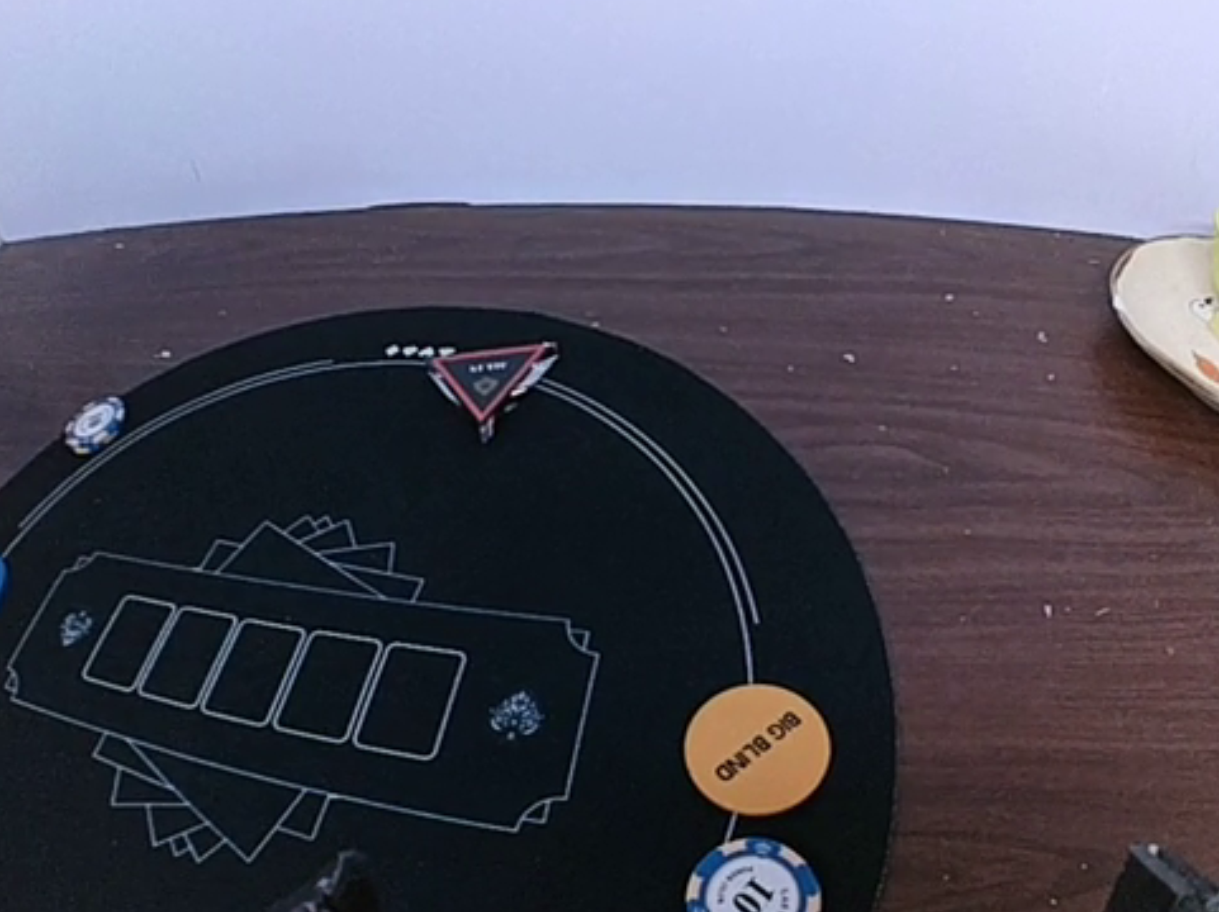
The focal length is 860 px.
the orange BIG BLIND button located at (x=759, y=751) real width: 4.8cm
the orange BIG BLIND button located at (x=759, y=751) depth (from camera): 27.5cm
